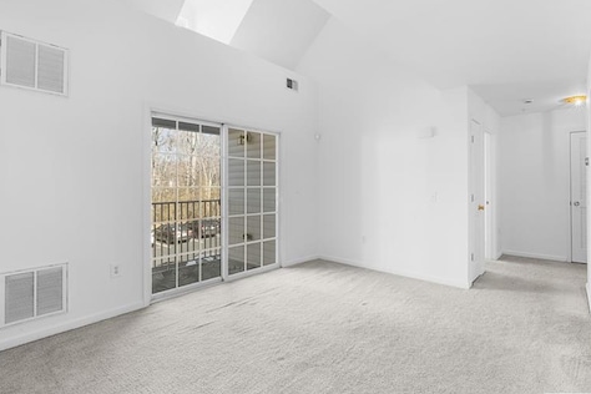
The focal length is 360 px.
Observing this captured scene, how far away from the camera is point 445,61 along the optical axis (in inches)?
129

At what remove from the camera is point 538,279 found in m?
4.33

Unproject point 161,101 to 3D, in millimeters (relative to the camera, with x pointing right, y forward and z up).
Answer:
(-1338, 3585, 961)

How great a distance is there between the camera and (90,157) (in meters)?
3.11

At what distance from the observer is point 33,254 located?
2.84 meters

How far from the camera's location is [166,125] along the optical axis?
3772 millimetres

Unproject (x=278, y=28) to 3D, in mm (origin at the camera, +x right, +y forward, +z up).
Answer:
(-228, 4867, 2344)

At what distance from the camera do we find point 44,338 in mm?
2866

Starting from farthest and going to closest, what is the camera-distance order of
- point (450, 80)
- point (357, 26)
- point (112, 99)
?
point (450, 80), point (112, 99), point (357, 26)

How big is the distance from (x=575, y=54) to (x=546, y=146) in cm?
286

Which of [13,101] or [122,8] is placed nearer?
[13,101]

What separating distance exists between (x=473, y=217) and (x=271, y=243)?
8.54ft

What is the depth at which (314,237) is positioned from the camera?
5.60 metres

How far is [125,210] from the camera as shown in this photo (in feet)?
11.1

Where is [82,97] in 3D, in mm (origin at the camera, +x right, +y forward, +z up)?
(-1794, 3042, 843)

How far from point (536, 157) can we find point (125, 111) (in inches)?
228

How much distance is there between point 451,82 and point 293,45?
241cm

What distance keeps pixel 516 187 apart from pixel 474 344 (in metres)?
3.99

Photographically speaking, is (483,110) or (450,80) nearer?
(450,80)

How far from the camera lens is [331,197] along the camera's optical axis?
5.46 meters

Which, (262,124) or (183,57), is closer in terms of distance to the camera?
(183,57)

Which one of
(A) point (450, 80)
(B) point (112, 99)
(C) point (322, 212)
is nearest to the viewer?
(B) point (112, 99)

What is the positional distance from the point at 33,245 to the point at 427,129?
4.14 meters
